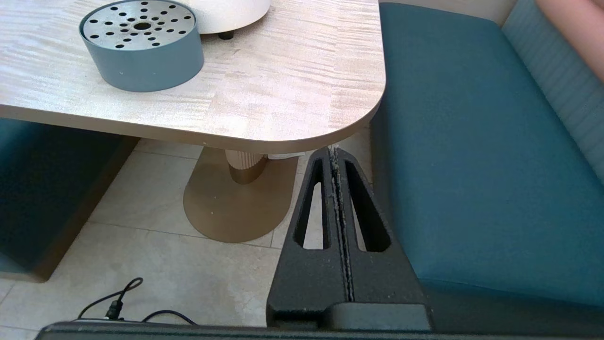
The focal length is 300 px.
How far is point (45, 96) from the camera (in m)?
0.333
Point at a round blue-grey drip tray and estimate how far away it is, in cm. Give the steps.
Location: (139, 34)
Opposite edges: (91, 55), (198, 34)
Span in pixels = sqrt((198 - 91)^2 + (55 - 34)^2) = 109 px
True span: about 11.2 cm
Depth = focal length * true span / span in pixels = 300 * 11.2 / 109 = 30.8 cm
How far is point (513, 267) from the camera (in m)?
0.575
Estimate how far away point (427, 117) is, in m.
0.819
